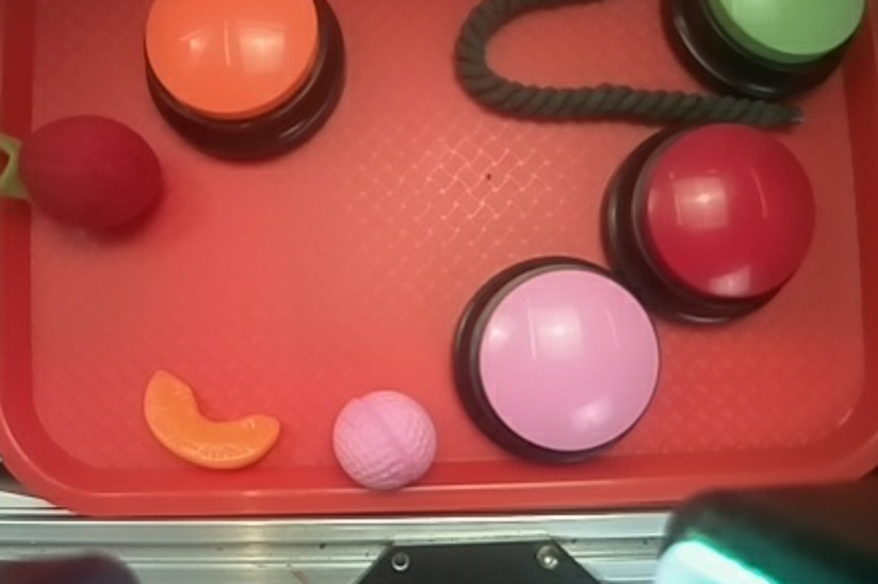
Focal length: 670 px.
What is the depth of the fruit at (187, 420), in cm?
29.1
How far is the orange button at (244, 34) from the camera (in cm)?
26.9
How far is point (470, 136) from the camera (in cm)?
29.6
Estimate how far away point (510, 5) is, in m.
0.291
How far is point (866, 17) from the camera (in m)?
0.290
